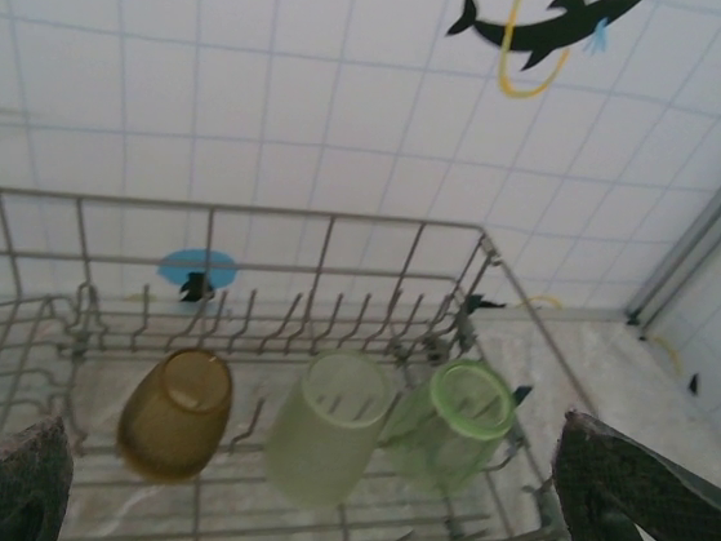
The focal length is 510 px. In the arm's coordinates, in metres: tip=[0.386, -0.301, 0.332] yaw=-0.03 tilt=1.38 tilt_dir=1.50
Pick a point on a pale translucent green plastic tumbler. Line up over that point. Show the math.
Pale translucent green plastic tumbler: pixel (323, 440)
Spot straight below the gripper: below the picture
Gap right in the picture ~ 0.044 m
Gap up in the picture ~ 0.125 m
Picture right, in the arm's axes = (cos(yaw), sin(yaw)) = (cos(-0.03), sin(-0.03)) = (1.000, -0.030)
Picture up, in the arm's axes = (-sin(yaw), cos(yaw)) = (0.030, 1.000)
Move = gap right * picture right + gap up * picture up = 0.044 * (1.000, -0.030) + 0.125 * (0.030, 1.000) = (0.048, 0.124) m
New position = tip + move = (0.386, -0.301) + (0.048, 0.124) = (0.434, -0.177) m
Length of the move = sqrt(0.048**2 + 0.124**2) = 0.133 m
Lined up to begin with (within 0.02 m)? 0.133 >= 0.02, so no
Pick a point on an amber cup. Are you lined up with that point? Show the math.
Amber cup: pixel (176, 415)
Spot straight below the gripper: below the picture
Gap right in the picture ~ -0.047 m
Gap up in the picture ~ 0.130 m
Picture right, in the arm's axes = (cos(yaw), sin(yaw)) = (cos(-0.03), sin(-0.03)) = (1.000, -0.030)
Picture up, in the arm's axes = (-sin(yaw), cos(yaw)) = (0.030, 1.000)
Move = gap right * picture right + gap up * picture up = -0.047 * (1.000, -0.030) + 0.130 * (0.030, 1.000) = (-0.043, 0.131) m
New position = tip + move = (0.386, -0.301) + (-0.043, 0.131) = (0.343, -0.170) m
Length of the move = sqrt((-0.043)**2 + 0.131**2) = 0.138 m
Lined up (within 0.02 m)? 0.138 >= 0.02, so no
